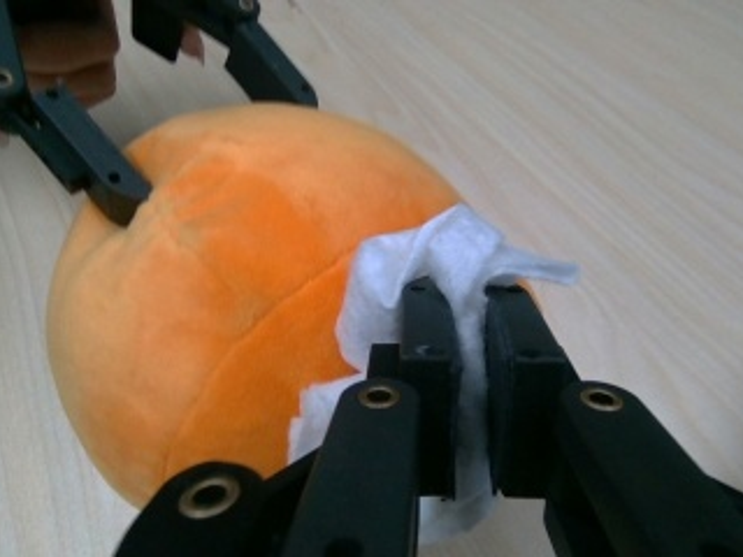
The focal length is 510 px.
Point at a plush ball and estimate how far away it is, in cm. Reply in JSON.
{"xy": [196, 293], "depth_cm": 11.5}
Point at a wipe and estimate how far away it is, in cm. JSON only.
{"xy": [456, 251], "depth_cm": 9.3}
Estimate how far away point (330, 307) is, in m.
0.096
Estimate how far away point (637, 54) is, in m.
0.334
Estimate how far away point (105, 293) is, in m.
0.122
